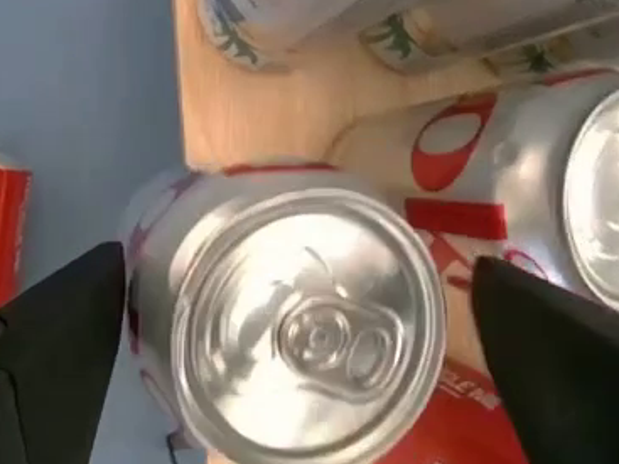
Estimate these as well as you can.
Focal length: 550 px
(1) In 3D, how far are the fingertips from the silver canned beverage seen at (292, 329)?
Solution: Roughly 20 millimeters.
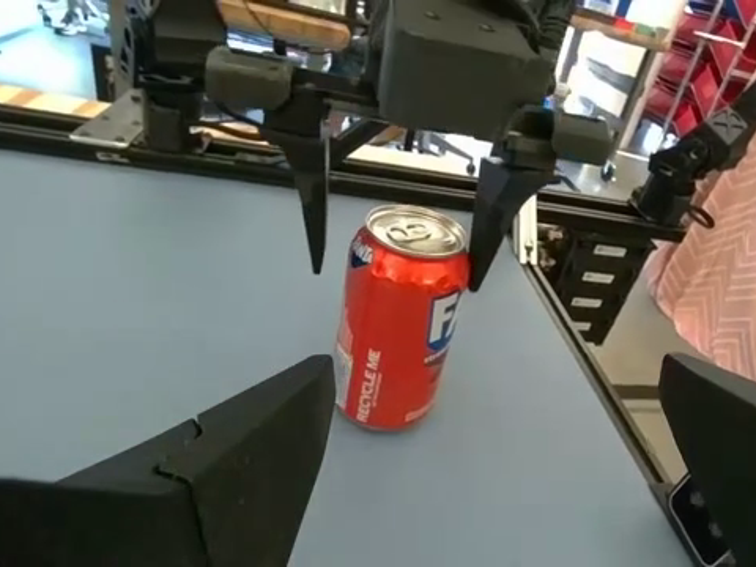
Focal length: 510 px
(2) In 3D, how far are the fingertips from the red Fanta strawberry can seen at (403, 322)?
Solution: Roughly 155 millimeters.
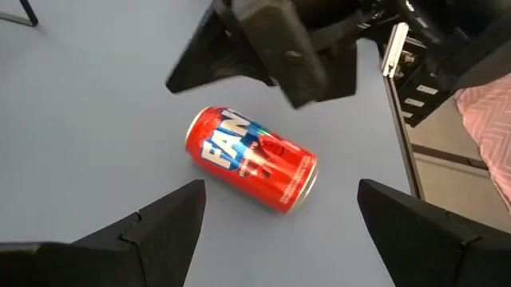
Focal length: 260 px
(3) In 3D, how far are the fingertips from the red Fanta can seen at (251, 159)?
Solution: Roughly 118 millimeters.
